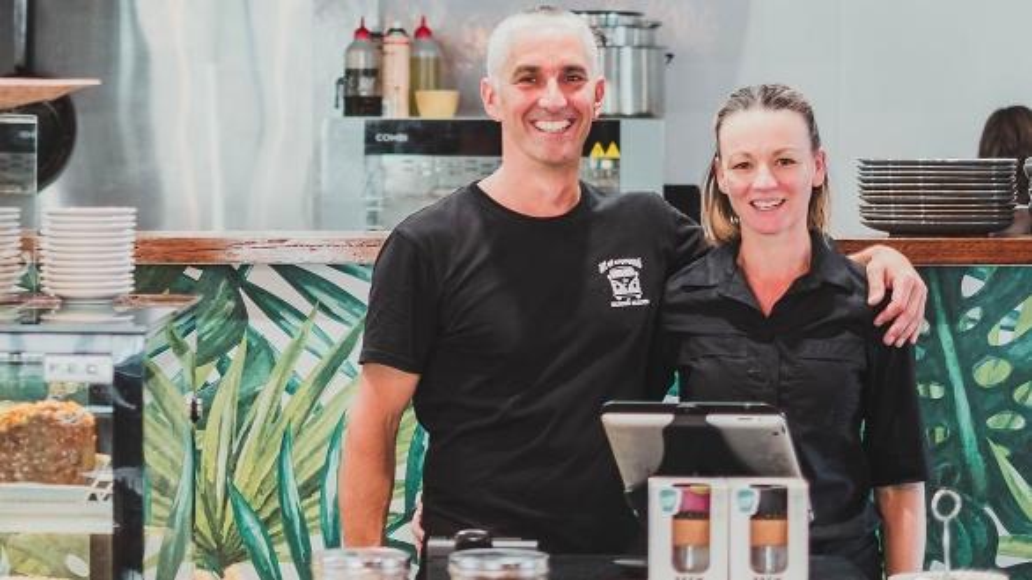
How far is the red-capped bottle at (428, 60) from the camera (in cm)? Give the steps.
Edges: (418, 24), (417, 115)
Physical size ≈ 34.9 cm
Size in pixels = √((418 − 417)² + (115 − 24)²) = 91 px
Focal length ≈ 1790 px
Depth = focal length × physical size / size in pixels = 1790 × 34.9 / 91 = 686.5 cm
